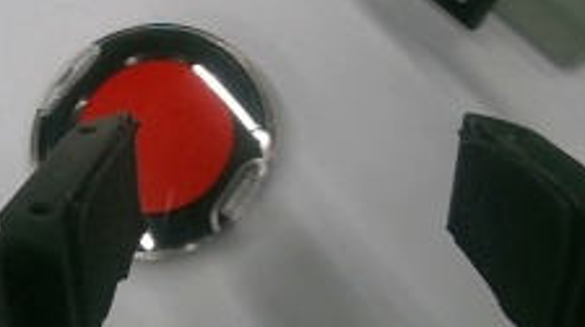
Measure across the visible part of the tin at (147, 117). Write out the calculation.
True span ≈ 5.8 cm
Opposite edges: (81, 58), (246, 205)
Span in the image = √((246 − 81)² + (205 − 58)²) = 221 px
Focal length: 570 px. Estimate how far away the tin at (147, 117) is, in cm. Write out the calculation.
Distance = focal length × true span ÷ span in the image = 570 × 5.8 ÷ 221 = 15.0 cm
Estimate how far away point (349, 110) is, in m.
0.147
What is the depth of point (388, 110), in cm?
14.6
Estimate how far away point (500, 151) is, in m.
0.087
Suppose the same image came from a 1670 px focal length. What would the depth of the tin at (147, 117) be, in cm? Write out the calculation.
Distance = focal length × true span ÷ span in the image = 1670 × 5.8 ÷ 221 = 43.8 cm
